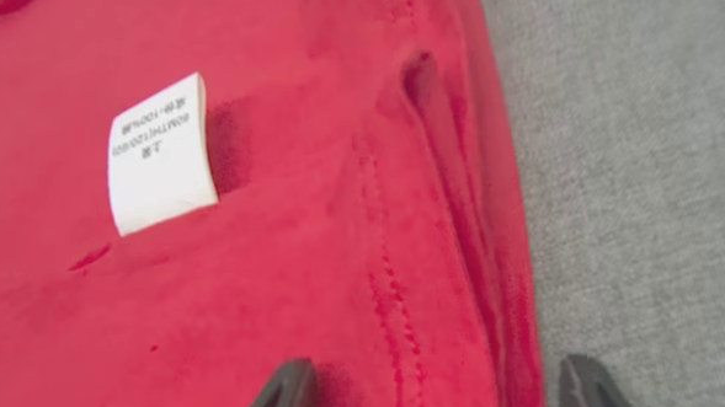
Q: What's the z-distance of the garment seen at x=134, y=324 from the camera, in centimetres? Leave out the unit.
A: 13
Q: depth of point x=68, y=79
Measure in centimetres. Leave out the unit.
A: 22
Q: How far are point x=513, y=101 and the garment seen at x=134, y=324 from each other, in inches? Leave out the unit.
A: 3
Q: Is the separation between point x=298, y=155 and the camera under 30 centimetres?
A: yes
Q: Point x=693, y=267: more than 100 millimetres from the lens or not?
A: no
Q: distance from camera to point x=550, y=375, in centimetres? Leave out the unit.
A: 9
